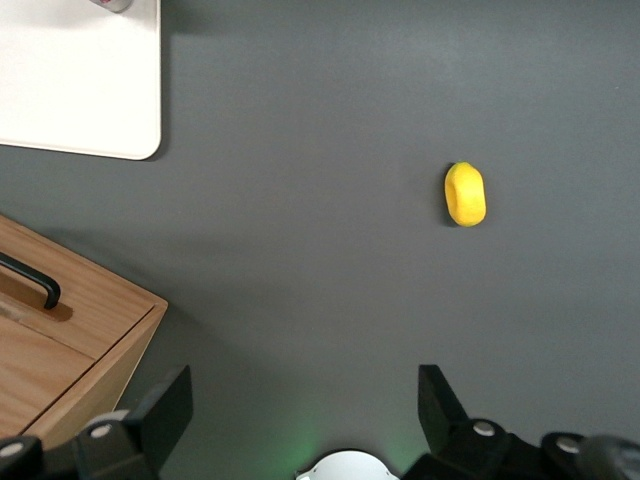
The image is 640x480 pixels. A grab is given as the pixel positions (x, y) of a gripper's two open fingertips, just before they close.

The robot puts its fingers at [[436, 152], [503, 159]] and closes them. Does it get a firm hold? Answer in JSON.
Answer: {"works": false, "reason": "misses"}

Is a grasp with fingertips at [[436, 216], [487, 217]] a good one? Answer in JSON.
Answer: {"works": true}

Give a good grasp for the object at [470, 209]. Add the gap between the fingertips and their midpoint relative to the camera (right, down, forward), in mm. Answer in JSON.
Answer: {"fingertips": [[435, 199], [487, 187]], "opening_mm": 70, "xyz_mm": [181, -63, 511]}

